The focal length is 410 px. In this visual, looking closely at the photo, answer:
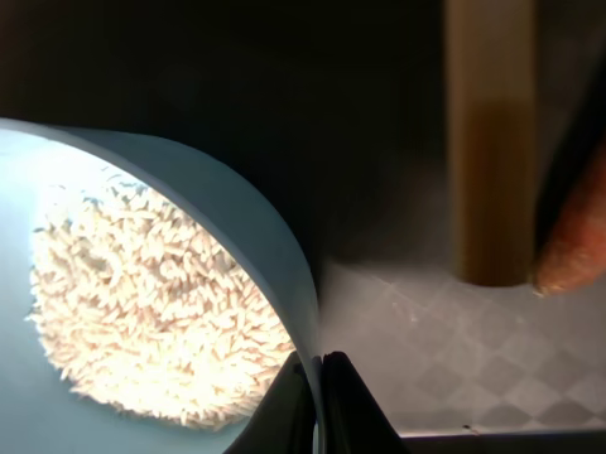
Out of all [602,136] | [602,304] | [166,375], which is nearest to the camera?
[602,136]

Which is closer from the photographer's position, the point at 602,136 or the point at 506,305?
the point at 602,136

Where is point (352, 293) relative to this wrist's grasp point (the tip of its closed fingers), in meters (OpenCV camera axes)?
(0.013, -0.014, 0.028)

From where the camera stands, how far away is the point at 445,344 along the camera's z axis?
123 mm

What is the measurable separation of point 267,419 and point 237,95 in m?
0.079

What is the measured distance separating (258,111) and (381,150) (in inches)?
1.35

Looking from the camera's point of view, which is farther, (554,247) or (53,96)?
(53,96)

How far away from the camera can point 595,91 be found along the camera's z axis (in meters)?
0.091

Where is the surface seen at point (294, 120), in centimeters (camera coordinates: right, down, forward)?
(-0.2, -2.8, 10.8)

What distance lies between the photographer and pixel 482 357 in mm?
122

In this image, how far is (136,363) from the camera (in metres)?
0.132

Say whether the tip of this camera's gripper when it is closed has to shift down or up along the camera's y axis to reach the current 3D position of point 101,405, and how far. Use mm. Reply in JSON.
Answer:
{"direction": "down", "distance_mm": 27}

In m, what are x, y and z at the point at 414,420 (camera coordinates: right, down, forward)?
(0.037, 0.065, 0.135)

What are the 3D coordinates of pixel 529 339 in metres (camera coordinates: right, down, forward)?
(0.066, 0.033, 0.116)

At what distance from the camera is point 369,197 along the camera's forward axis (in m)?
0.111

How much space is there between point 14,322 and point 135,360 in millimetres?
39

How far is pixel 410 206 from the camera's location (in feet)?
0.360

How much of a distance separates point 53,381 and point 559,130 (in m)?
0.166

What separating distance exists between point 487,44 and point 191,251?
92mm

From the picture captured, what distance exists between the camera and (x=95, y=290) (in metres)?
0.127

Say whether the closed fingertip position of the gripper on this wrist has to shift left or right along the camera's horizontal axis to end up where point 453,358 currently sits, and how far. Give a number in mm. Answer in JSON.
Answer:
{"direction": "right", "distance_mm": 45}

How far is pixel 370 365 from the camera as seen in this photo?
131mm

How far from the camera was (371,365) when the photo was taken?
0.429 ft

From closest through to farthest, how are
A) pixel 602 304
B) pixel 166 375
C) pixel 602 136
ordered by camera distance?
pixel 602 136 < pixel 602 304 < pixel 166 375

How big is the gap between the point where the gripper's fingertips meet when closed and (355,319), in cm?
3.4

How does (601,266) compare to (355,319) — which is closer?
(601,266)

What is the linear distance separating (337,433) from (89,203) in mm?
96
